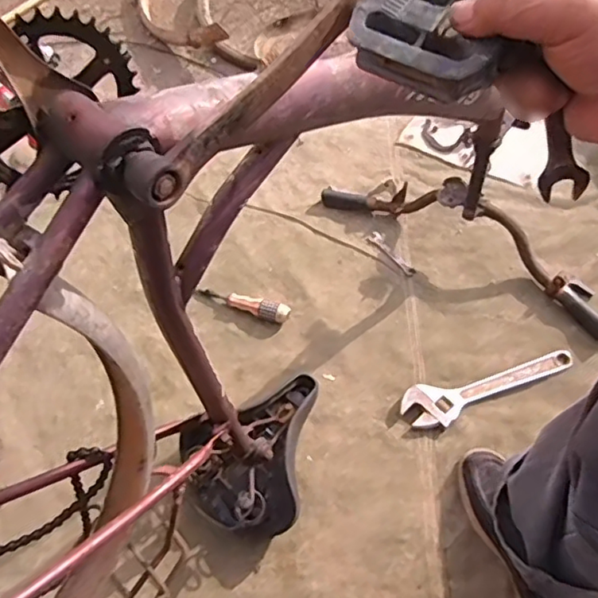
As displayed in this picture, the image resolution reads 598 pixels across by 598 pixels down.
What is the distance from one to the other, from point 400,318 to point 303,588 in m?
0.44

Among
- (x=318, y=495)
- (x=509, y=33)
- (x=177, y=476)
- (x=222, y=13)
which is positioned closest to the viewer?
(x=509, y=33)

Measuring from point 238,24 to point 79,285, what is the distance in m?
0.89

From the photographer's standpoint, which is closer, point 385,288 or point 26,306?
point 26,306

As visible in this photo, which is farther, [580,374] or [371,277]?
[371,277]

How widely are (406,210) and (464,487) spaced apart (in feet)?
1.70

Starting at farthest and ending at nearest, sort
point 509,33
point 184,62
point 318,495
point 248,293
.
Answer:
point 184,62, point 248,293, point 318,495, point 509,33

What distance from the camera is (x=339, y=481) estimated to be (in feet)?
2.84

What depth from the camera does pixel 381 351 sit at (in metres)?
0.96

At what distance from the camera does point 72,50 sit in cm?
147.9

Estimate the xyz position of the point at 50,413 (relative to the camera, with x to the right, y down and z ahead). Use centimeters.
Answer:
(-40.2, 18.6, 94.8)

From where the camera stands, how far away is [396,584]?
2.566ft

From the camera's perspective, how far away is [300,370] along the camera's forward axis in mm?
956

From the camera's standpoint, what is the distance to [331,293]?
1.04 m

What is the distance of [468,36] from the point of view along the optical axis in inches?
12.01

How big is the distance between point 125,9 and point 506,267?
4.046 feet

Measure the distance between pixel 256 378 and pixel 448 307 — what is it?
1.144ft

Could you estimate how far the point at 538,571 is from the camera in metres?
0.64

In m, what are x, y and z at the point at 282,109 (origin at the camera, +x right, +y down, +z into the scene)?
(-0.013, -0.149, 0.459)

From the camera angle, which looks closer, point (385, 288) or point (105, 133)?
point (105, 133)

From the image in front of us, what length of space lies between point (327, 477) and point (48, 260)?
621 mm

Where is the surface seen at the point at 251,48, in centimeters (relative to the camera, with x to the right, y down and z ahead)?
(-11.7, -61.9, 145.2)

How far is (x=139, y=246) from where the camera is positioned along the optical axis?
17.52 inches
